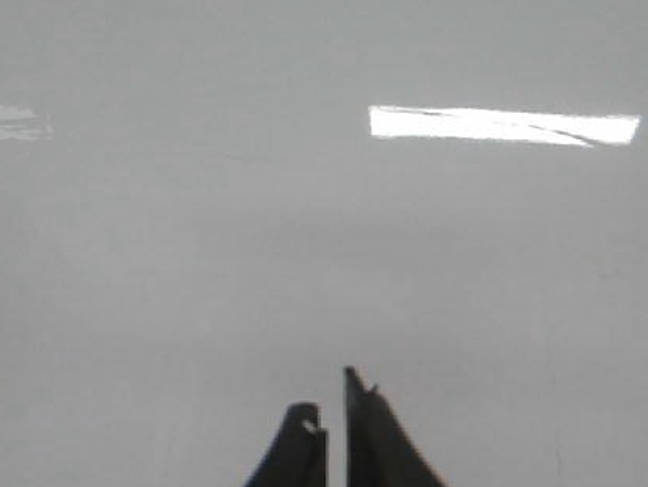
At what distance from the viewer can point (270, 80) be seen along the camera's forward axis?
1.323 ft

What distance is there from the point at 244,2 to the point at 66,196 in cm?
14.1

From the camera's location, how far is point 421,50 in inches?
15.60

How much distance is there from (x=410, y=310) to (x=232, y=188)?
0.11m

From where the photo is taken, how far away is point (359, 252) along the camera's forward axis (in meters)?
0.40

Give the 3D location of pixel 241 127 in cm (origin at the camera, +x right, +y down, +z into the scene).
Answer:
(-4.3, -6.1, 40.6)

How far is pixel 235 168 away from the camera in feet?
1.34

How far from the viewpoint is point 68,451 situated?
1.385 ft

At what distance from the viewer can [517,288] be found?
0.39 metres

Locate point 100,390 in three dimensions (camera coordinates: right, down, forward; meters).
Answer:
(-0.122, 0.080, 0.422)

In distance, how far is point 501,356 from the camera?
39.1 cm

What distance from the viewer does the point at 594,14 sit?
1.265ft

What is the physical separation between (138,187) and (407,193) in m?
0.14

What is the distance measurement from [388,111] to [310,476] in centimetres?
32.5

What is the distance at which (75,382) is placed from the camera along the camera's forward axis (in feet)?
1.39

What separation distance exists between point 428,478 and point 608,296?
1.065 ft

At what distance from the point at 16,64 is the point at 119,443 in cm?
21.1

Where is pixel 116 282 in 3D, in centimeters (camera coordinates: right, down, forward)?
(-11.3, 2.1, 42.0)
